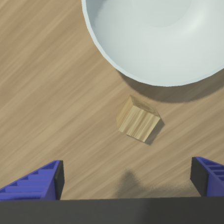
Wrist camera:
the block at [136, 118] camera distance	23.8 centimeters
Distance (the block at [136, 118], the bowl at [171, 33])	8.9 centimeters
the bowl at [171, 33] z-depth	23.1 centimeters
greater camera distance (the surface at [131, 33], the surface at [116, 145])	the surface at [116, 145]
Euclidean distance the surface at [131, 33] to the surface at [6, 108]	15.7 centimeters
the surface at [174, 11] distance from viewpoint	22.4 centimeters
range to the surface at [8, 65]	24.1 centimeters
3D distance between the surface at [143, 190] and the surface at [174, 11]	22.0 centimeters
